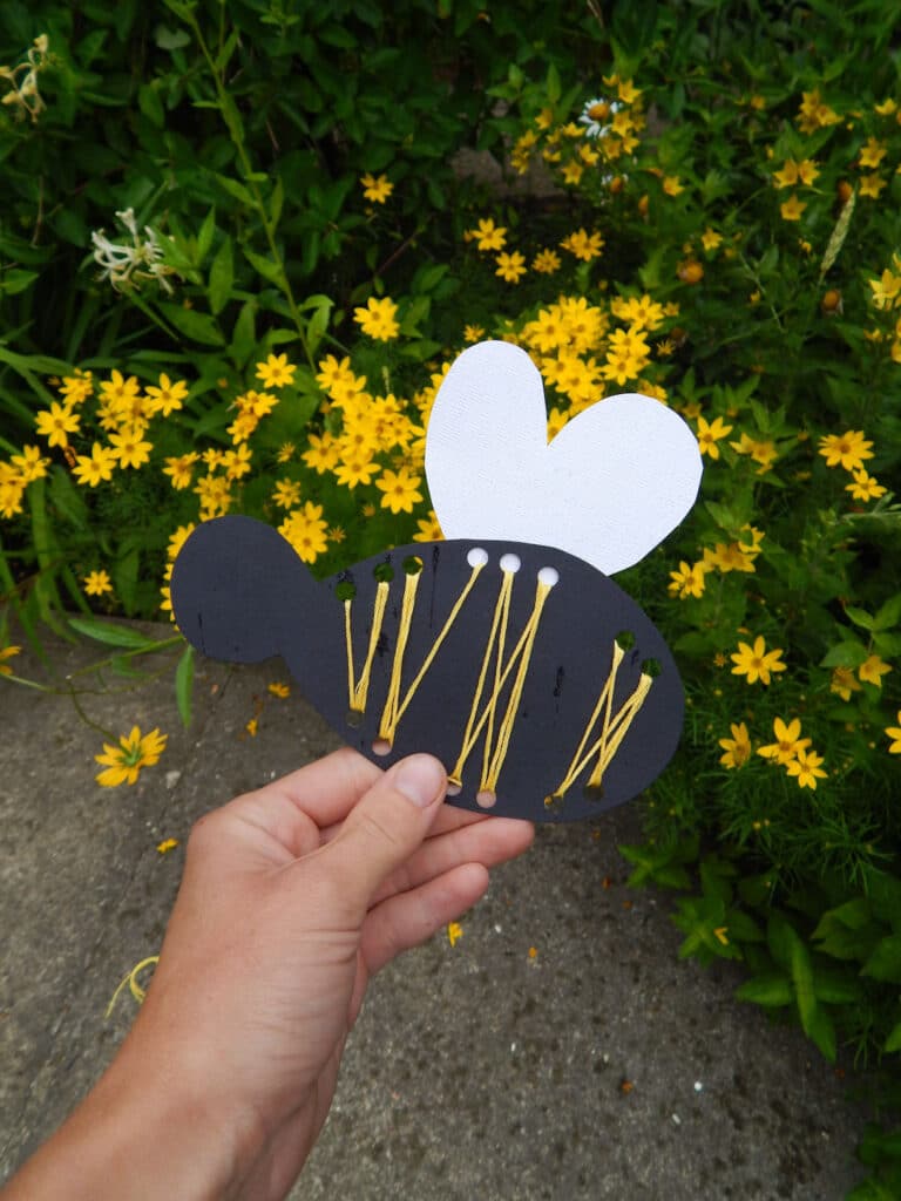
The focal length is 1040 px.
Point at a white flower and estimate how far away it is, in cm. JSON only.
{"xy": [131, 257], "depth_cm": 48.7}
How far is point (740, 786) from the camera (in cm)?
44.0
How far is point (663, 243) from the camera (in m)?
0.551
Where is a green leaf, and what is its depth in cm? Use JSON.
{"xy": [804, 984], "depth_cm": 42.1}
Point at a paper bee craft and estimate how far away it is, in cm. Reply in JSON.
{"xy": [482, 602], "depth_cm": 33.9}
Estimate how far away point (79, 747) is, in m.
0.597
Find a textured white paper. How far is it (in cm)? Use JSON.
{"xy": [562, 474], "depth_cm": 34.7}
